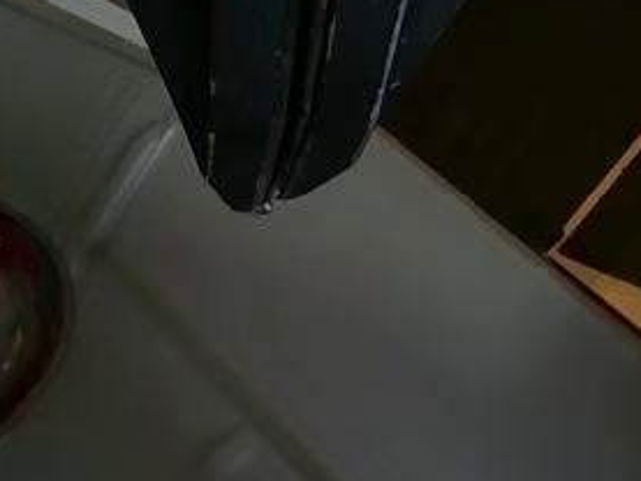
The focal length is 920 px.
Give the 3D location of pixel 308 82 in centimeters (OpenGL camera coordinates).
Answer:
(-0.1, 1.4, -8.6)

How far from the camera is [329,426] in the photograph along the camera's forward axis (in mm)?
385

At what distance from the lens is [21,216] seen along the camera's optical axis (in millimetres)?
348

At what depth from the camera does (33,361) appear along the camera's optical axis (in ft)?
1.293

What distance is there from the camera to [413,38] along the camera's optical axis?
0.083 metres

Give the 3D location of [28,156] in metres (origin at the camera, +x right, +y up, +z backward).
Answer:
(-0.137, 0.040, -0.425)

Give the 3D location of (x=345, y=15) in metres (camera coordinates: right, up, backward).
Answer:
(0.002, 0.019, -0.079)

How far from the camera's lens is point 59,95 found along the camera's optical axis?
41.5 centimetres

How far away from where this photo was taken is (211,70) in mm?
83

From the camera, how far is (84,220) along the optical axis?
0.475m

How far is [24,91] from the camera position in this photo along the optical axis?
40.2cm

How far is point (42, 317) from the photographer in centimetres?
38.8

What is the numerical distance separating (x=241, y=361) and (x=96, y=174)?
0.125 m
